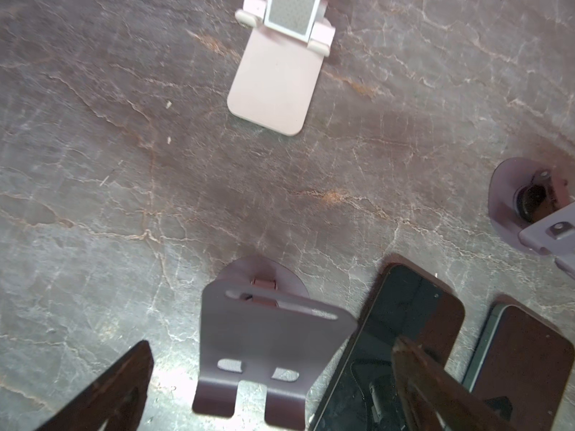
Question: Depth reading at point [181, 337]?
Answer: 17.7 cm

Question: i need the depth for the empty purple phone stand near [266, 343]
Answer: 10.3 cm

Question: Distance between the empty purple phone stand near [266, 343] and point [347, 226] please
Answer: 12.8 cm

Question: depth of point [383, 169]
Answer: 22.0 cm

Question: point [295, 340] vs point [36, 299], which is further away
Answer: Point [36, 299]

